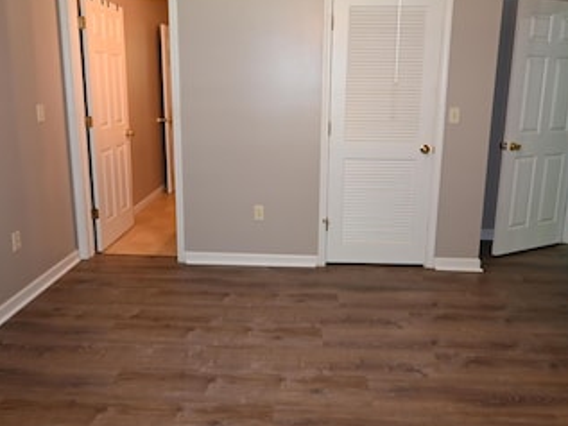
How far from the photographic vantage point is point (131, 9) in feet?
13.4

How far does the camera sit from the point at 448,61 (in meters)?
2.80

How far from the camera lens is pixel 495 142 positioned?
11.8ft

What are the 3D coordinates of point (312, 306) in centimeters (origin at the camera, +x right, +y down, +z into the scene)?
(17, 57, 270)

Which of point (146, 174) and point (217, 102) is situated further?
point (146, 174)

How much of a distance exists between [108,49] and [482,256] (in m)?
3.49

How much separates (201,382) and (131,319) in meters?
0.74

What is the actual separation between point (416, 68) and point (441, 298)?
1.57 m

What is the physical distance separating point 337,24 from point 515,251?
236 centimetres

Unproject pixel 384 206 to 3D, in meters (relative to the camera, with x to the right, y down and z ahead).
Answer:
(0.75, -0.07, 3.16)

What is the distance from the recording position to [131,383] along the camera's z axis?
202 cm

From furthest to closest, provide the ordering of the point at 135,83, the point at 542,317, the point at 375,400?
the point at 135,83
the point at 542,317
the point at 375,400

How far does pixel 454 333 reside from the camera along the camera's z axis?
2445 mm

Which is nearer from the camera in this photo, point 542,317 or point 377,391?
point 377,391

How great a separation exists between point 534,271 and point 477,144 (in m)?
1.09

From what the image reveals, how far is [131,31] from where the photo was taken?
4.09 meters

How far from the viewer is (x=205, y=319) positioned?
2547 millimetres

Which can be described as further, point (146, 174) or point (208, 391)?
point (146, 174)

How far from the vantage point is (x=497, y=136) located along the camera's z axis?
3.58 meters

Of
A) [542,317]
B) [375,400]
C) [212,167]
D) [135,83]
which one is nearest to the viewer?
[375,400]

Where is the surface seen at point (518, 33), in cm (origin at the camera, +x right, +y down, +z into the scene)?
(173, -134, 296)

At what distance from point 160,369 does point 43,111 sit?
1.85 meters

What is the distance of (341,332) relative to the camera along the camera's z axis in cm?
245
